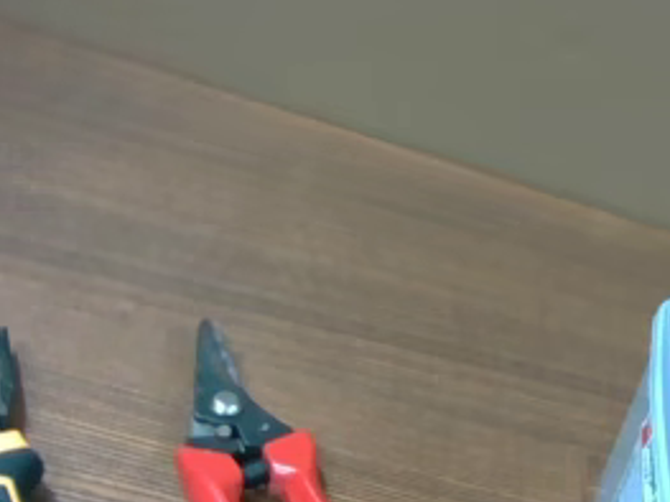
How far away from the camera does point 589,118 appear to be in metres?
0.59

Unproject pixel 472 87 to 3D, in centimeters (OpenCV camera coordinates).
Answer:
(10.0, -11.9, 60.0)

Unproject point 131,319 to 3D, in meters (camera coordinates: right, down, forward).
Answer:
(-0.088, 0.031, 0.396)

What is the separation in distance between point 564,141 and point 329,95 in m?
0.18

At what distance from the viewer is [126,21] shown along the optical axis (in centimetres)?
64.3

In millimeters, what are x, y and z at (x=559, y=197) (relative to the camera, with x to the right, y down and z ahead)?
(171, -41, 618)

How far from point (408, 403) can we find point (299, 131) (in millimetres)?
284

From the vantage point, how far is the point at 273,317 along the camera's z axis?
16.44 inches

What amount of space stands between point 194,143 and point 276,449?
0.938 ft

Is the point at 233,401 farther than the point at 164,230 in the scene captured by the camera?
No

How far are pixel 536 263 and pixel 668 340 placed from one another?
23.8 centimetres

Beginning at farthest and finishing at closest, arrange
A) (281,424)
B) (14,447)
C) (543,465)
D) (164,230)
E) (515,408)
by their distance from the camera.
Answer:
(164,230) > (515,408) > (543,465) > (281,424) > (14,447)

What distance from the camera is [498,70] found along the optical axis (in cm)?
58.9

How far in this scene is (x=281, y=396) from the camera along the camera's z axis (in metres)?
0.37

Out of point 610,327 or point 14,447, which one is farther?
point 610,327

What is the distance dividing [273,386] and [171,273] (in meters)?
0.09

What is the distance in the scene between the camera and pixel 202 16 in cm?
62.6

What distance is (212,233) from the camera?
0.47 metres

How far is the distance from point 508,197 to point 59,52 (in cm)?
33.0

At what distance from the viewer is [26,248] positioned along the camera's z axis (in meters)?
0.43

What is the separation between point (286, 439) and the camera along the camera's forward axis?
32.5cm

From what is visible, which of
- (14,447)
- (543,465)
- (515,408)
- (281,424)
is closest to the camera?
(14,447)

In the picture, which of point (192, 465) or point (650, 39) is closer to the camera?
point (192, 465)
